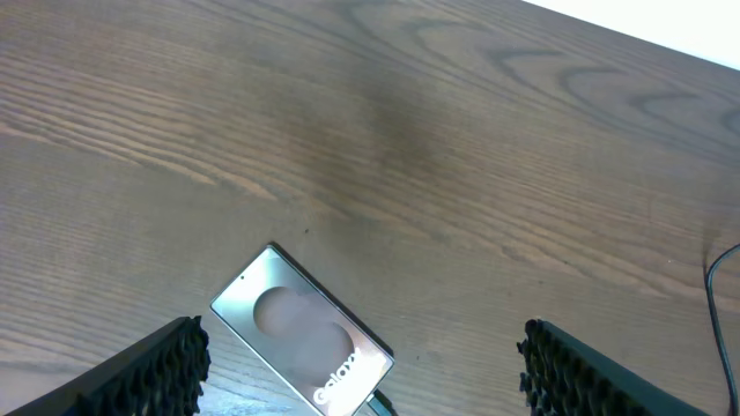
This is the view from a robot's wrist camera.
(1) Along the approach direction, how far is the phone past the fingertips? Round it.
Solution: Around 19 centimetres
(2) The phone — how much sideways and how much up or down to line up? Round it.
Solution: Left: 6 centimetres, down: 19 centimetres
